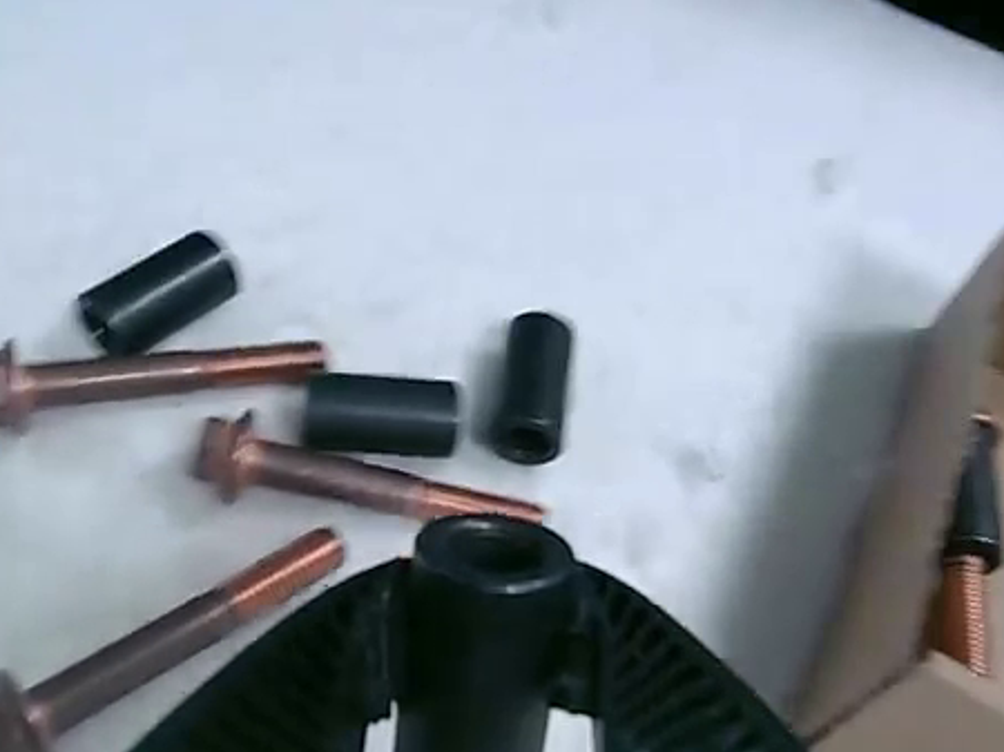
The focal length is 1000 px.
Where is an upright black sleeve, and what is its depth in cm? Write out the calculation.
Pixel: (474, 670)
Opposite edges: (403, 670), (549, 690)
Span in pixels = √((549 - 403)² + (690 - 670)²) = 147 px
Physical span ≈ 1.9 cm
Depth = focal length × physical span / span in pixels = 1000 × 1.9 / 147 = 12.9 cm
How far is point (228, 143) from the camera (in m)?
0.275
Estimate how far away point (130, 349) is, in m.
0.219
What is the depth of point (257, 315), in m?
0.242
